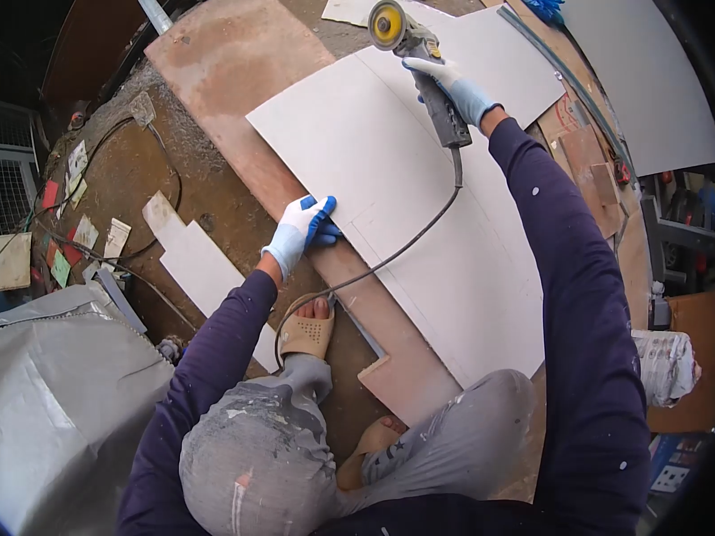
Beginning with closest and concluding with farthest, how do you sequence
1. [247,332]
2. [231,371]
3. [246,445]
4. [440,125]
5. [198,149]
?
[246,445]
[231,371]
[247,332]
[440,125]
[198,149]

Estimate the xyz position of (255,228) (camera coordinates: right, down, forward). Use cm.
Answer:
(-22.9, -9.0, 58.8)

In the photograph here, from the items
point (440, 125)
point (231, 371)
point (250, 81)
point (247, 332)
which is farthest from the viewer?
point (250, 81)

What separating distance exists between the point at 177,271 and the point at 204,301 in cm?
10.5

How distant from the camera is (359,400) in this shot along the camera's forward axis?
2.197 ft

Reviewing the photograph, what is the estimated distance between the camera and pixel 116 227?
1.738 feet

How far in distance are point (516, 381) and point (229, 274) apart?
2.006 feet

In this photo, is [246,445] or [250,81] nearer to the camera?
[246,445]

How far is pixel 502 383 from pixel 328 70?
0.657 meters

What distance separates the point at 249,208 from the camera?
0.578m

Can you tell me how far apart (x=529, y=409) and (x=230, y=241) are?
27.29 inches

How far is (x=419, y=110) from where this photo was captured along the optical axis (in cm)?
50.0

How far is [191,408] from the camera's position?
22.0cm

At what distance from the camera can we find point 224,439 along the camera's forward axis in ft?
0.490

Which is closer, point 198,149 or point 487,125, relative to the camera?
point 487,125

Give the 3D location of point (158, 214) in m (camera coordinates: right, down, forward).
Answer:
(-0.486, -0.130, 0.538)

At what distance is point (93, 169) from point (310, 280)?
771mm

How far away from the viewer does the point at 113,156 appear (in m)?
0.496

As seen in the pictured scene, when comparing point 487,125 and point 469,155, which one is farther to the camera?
point 469,155

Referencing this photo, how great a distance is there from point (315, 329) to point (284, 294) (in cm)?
10.9

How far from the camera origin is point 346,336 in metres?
0.632

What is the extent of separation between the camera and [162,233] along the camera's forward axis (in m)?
0.549

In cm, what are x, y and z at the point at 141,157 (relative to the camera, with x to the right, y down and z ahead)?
(-56.7, -29.3, 51.5)
